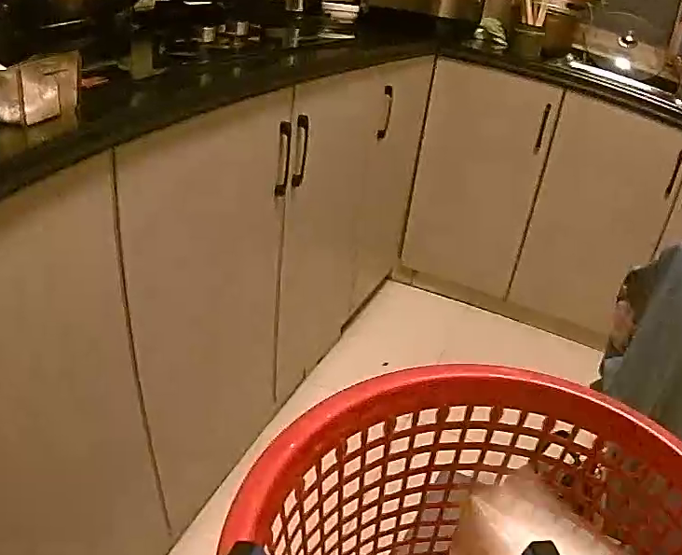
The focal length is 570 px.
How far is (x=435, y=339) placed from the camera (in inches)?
62.98

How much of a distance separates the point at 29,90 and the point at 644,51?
74.79 inches

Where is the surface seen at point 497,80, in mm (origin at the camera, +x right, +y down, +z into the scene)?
(402, -549, 1453)

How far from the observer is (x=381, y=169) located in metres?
1.406

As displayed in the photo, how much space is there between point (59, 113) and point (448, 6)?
118.8cm

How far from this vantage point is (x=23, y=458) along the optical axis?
1.764ft

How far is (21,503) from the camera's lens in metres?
0.541

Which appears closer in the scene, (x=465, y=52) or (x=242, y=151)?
(x=242, y=151)

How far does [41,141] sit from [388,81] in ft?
2.982

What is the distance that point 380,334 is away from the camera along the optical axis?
5.224ft

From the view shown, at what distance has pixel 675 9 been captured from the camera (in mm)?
1622

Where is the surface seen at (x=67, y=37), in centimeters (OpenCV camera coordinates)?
(-39.5, -36.7, 71.6)

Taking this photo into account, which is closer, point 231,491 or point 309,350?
point 231,491

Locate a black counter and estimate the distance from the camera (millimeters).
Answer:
(28, 149), 452 millimeters

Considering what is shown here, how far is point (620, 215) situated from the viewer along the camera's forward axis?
1.451 m

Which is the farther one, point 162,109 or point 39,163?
point 162,109

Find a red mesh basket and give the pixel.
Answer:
[307, 532]

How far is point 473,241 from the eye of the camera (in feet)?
5.527

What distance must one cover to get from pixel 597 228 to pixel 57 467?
1.430 meters
